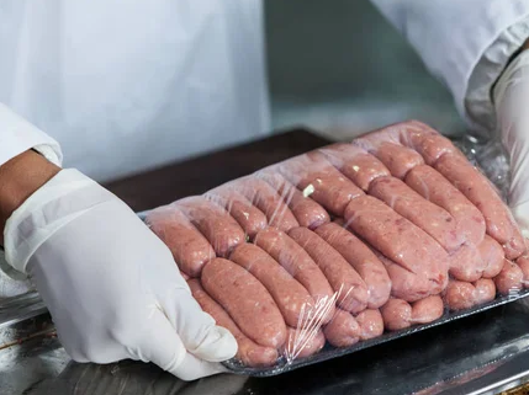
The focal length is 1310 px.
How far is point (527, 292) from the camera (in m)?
0.95
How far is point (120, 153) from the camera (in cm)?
130.6
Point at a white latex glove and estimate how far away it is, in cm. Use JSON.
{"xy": [111, 281], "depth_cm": 87.4}
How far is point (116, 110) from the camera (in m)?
1.27
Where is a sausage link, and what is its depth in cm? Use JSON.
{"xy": [482, 199], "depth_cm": 96.8}
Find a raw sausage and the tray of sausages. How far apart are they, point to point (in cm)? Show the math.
Raw sausage: pixel (397, 239), depth ≈ 92.0 cm
Tray of sausages: pixel (350, 250), depth ≈ 92.2 cm
Gap across the image ≈ 3.4 cm
Depth gap = 92.2 - 92.0 = 0.2 cm
Total distance = sqrt(gap across the image^2 + depth gap^2) = sqrt(3.4^2 + 0.2^2) = 3.4 cm
